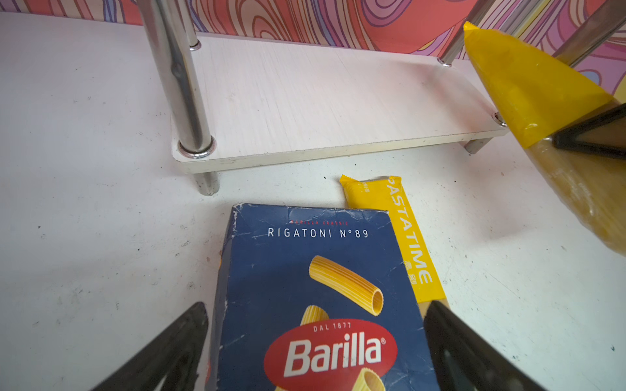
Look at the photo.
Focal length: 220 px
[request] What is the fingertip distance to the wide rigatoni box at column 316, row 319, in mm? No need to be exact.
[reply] Estimated at 61 millimetres.
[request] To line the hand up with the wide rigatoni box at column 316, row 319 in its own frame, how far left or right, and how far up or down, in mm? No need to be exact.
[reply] Move the gripper 2 millimetres right and 50 millimetres down.
